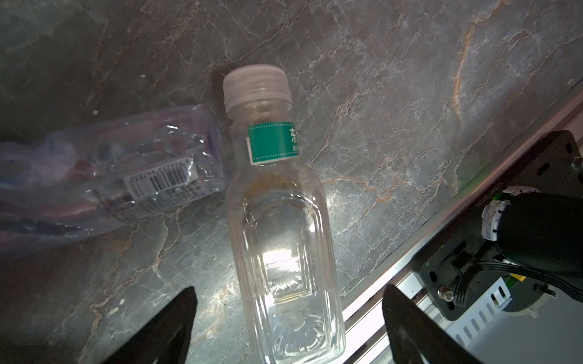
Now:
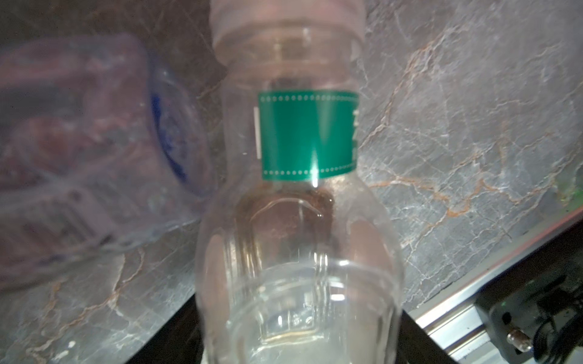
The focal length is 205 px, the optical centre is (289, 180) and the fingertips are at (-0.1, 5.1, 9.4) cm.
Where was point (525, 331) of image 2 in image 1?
[448, 287]
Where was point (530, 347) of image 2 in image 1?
[451, 296]
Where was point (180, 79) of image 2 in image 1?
[212, 122]
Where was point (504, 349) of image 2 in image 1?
[440, 306]
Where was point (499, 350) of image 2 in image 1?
[438, 308]
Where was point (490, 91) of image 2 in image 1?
[387, 124]
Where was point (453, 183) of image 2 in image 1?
[377, 179]
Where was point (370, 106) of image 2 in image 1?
[318, 134]
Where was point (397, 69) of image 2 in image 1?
[331, 114]
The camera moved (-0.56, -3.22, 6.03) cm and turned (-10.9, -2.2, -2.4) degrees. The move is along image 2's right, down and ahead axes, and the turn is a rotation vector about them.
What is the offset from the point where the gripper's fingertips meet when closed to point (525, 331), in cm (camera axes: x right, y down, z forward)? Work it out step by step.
Same point in image 1: (448, 287)
Lens distortion: small
Corrected for the turn = (448, 287) rotated by (10.9, 2.2, 2.4) degrees = (444, 250)
Disparity in x = 444 - 525 = -81 px
Pixels from centre = 444 - 289 = 155 px
Depth = (focal length × move right - pixels from centre × move ahead) / disparity = (205 × (-0.56) - 155 × 6.03) / (-81) = (-114.8 - 934.65) / (-81) = -1049.45 / (-81) = 13.0 cm
Right of the camera ≈ 15.1 cm
Down from the camera ≈ 9.0 cm
From the fingertips = (right, down, depth) - fingertips = (15.1, 9.0, 13.0) - (-0.1, 5.1, 9.4) = (15.2, 3.9, 3.6) cm
Would the fingertips close on that exact spot? no
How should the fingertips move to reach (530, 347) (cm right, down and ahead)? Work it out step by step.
Same point in image 1: (451, 296)
Lens distortion: small
Corrected for the turn = (451, 296) rotated by (10.9, 2.2, 2.4) degrees = (445, 258)
Disparity in y = 258 - 347 = -89 px
Pixels from centre = 258 - 180 = 78 px
Depth = (focal length × move down - pixels from centre × move ahead) / disparity = (205 × (-3.22) - 78 × 6.03) / (-89) = (-660.1 - 470.34) / (-89) = -1130.44 / (-89) = 12.7 cm
Right of the camera ≈ 15.0 cm
Down from the camera ≈ 9.7 cm
From the fingertips = (right, down, depth) - fingertips = (15.0, 9.7, 12.7) - (-0.1, 5.1, 9.4) = (15.1, 4.6, 3.3) cm
Would the fingertips close on that exact spot? no
